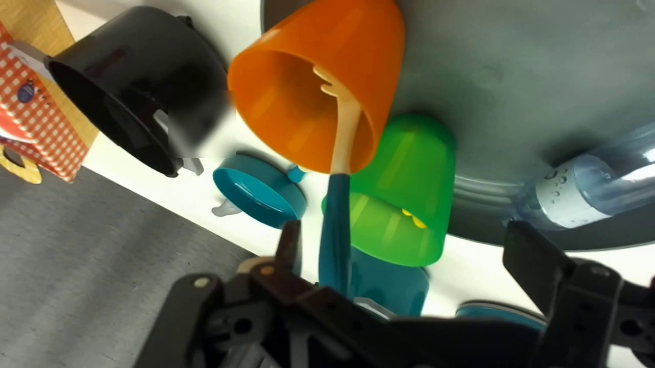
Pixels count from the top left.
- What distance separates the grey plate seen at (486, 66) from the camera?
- The depth is 20.3 cm.
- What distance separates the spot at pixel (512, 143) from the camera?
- The depth is 23.5 cm.
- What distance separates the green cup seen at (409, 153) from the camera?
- The depth is 22.2 cm.
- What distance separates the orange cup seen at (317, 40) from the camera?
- The depth is 15.7 cm.
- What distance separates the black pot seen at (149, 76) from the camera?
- The depth is 25.2 cm.
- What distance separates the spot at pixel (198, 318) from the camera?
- The depth is 9.3 cm.
